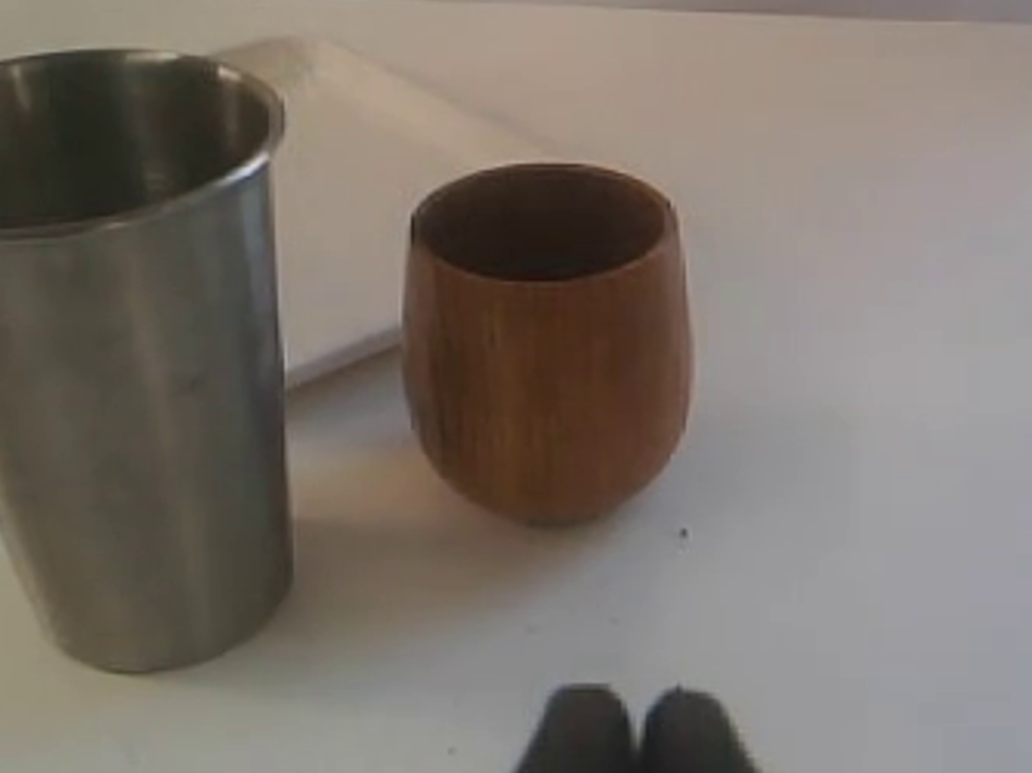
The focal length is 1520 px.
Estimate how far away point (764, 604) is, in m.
0.37
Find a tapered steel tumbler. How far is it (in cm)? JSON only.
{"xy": [97, 347], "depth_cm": 29.1}
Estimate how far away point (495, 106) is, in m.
0.62
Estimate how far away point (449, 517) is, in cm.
40.0
